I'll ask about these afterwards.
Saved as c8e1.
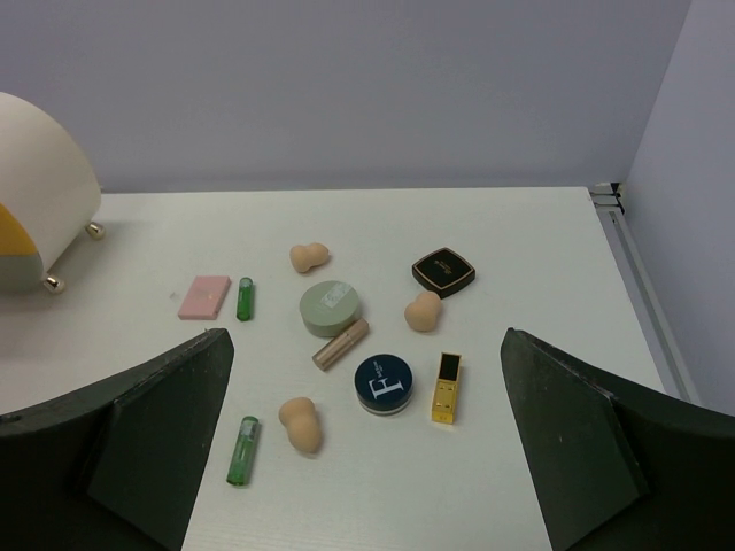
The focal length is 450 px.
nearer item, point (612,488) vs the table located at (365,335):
point (612,488)
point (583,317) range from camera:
0.548 m
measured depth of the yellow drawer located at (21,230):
0.571 m
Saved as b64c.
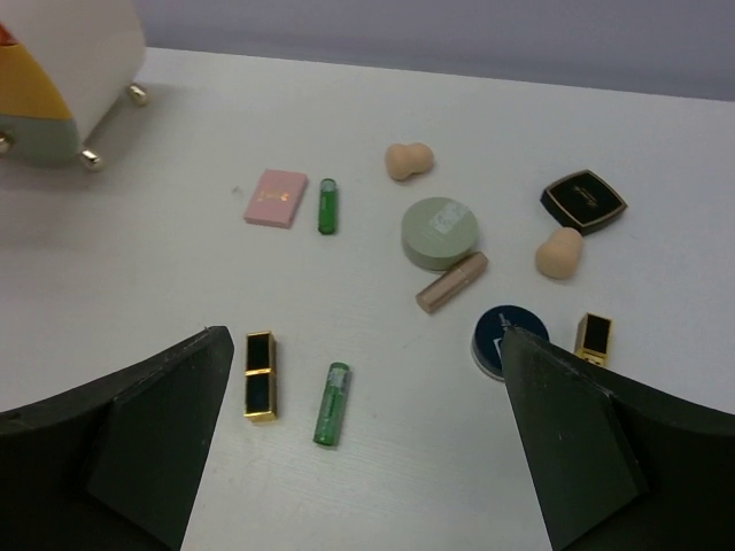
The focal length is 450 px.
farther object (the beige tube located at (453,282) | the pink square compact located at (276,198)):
the pink square compact
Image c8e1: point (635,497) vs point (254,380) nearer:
point (635,497)
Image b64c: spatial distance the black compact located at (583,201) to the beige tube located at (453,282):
0.171 m
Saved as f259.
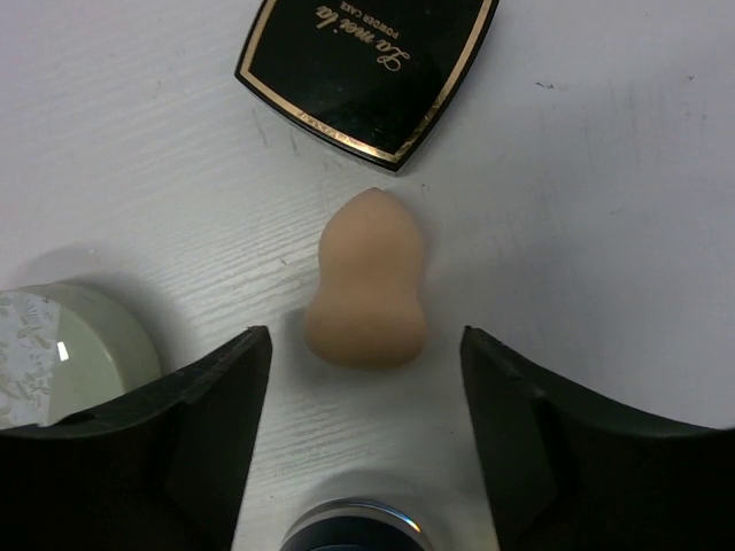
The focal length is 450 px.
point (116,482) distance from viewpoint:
0.061 m
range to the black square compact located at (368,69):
0.139 m
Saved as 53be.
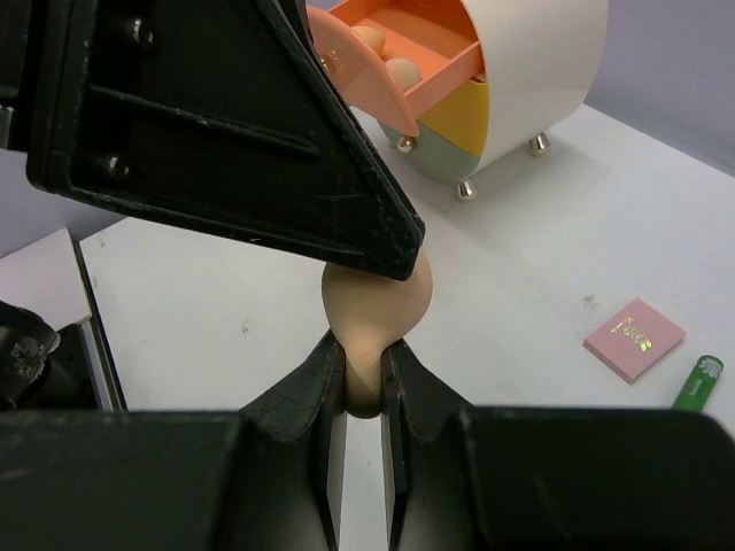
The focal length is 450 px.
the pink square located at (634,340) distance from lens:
0.405 m
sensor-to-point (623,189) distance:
0.531 m
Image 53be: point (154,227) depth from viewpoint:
0.614 m
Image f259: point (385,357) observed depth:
0.136 m
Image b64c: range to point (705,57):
0.554 m
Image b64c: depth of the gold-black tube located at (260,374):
0.384 m
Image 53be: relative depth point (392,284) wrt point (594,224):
-0.385 m
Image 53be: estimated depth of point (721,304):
0.423 m
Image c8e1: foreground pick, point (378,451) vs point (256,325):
point (378,451)
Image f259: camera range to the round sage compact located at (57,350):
0.141 m
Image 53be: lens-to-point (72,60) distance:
0.091 m
